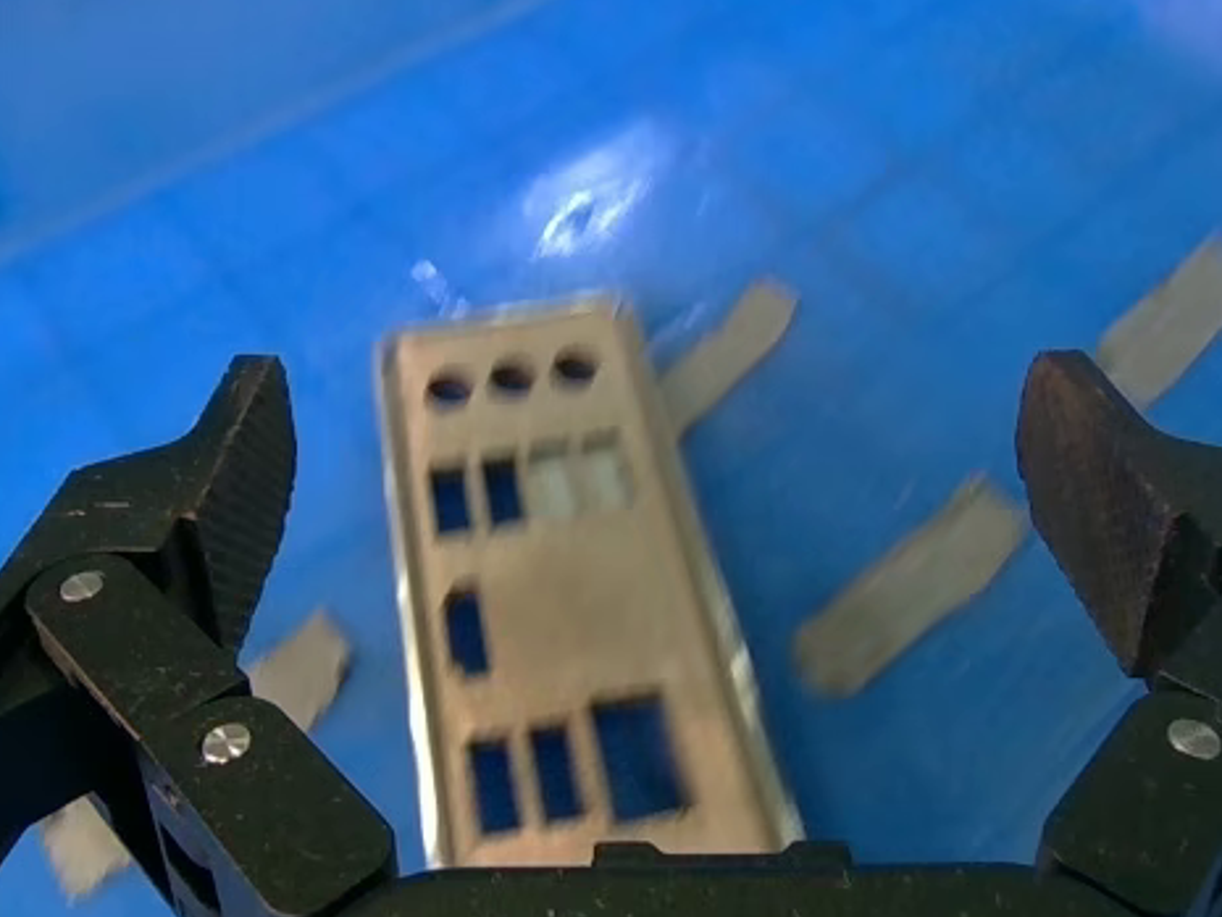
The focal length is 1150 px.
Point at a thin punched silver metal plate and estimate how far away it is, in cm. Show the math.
Position in the image: (582, 681)
Edge pixels: (400, 604), (716, 570)
Size in pixels = √((716 - 400)² + (604 - 570)²) = 318 px
True size ≈ 5.2 cm
Depth = focal length · true size / size in pixels = 1150 · 5.2 / 318 = 18.8 cm
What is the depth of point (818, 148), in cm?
27.7
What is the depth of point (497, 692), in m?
0.176
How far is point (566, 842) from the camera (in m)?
0.163
